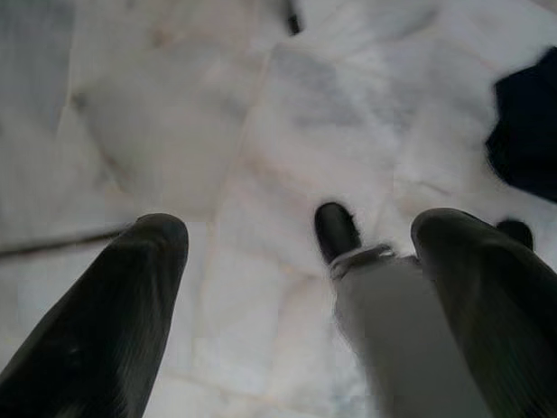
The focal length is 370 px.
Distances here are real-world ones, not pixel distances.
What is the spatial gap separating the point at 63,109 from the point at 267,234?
0.427 meters

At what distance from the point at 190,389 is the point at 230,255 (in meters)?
0.251

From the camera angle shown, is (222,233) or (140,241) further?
(222,233)

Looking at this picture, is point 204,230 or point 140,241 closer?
point 140,241

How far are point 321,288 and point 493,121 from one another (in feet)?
1.317

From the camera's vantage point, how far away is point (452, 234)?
8.6 cm

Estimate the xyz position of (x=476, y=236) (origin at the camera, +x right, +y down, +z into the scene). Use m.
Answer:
(0.043, 0.006, 0.080)

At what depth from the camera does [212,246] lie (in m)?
0.630

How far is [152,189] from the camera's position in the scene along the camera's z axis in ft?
2.065

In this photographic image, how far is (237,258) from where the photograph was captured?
630 millimetres

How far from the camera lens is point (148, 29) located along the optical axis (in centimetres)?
62.0

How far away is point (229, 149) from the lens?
62.1 centimetres

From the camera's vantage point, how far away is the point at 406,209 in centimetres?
61.7

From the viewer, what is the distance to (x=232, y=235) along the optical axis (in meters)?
0.628

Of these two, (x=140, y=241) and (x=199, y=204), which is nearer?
(x=140, y=241)

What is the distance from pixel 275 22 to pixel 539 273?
2.072ft

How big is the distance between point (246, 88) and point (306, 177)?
0.180m

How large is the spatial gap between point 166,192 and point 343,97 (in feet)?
1.113

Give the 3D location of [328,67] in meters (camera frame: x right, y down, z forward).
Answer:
(0.083, -0.236, 0.609)

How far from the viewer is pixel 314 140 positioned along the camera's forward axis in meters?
0.616

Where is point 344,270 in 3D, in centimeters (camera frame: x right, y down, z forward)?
(4.4, 4.1, 24.2)
